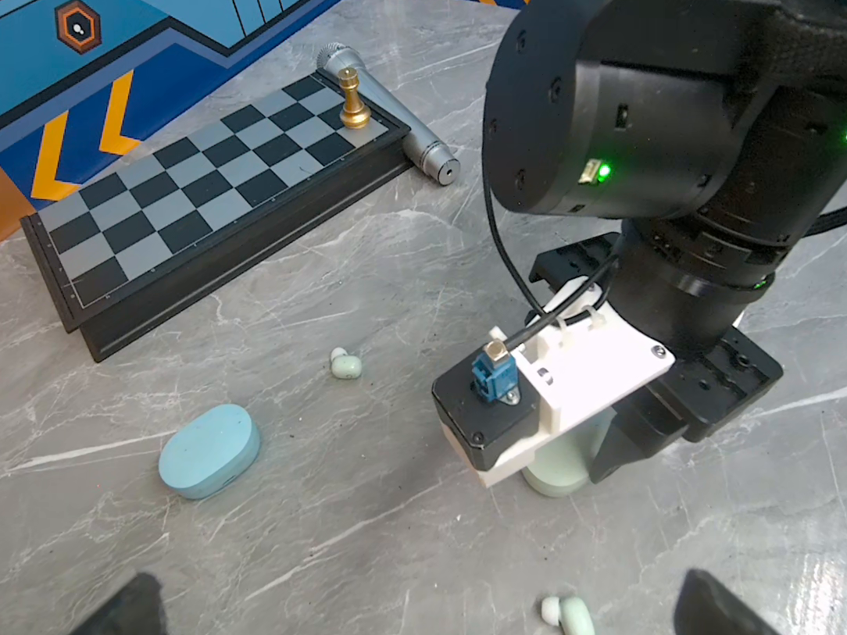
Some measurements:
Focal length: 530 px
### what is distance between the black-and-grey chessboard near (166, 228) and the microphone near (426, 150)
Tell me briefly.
Best guess: 23.0 cm.

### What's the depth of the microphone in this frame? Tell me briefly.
Depth: 47.6 cm.

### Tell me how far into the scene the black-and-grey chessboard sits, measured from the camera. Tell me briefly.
Looks like 43.3 cm.

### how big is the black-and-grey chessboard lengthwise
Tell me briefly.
It measures roughly 27.8 cm.

